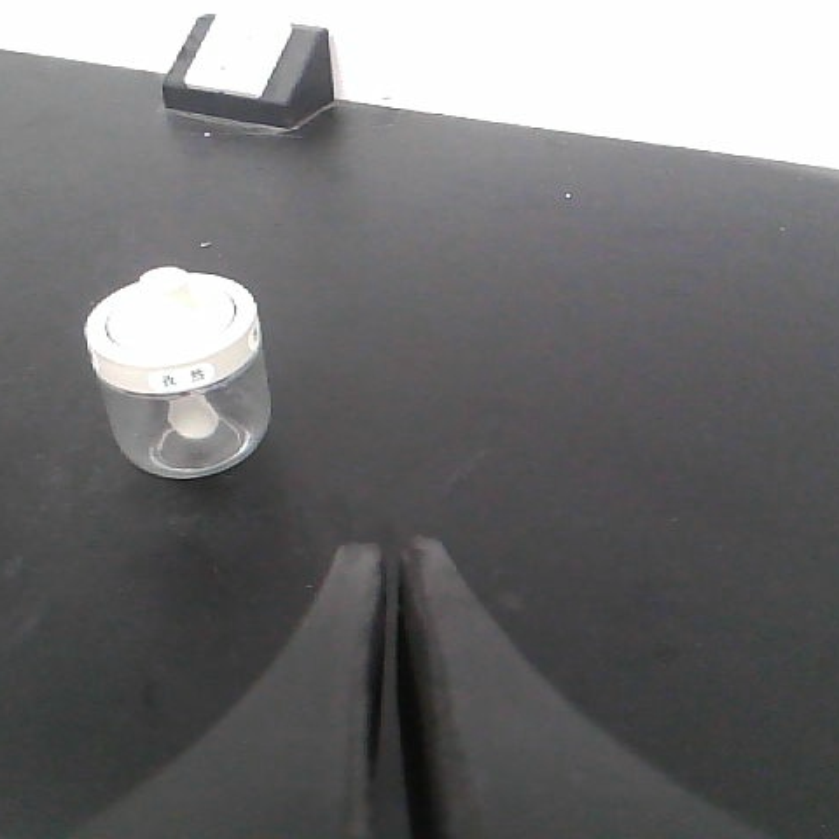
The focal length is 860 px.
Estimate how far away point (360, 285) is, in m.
0.587
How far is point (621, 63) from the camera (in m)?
0.733
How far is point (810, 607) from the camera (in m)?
0.373
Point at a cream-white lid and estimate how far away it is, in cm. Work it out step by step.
Location: (173, 331)
Endpoints: (86, 331), (259, 331)
Size in pixels = 259 - 86 = 173 px
Actual size ≈ 8.0 cm
Depth = focal length * actual size / size in pixels = 860 * 8.0 / 173 = 39.8 cm
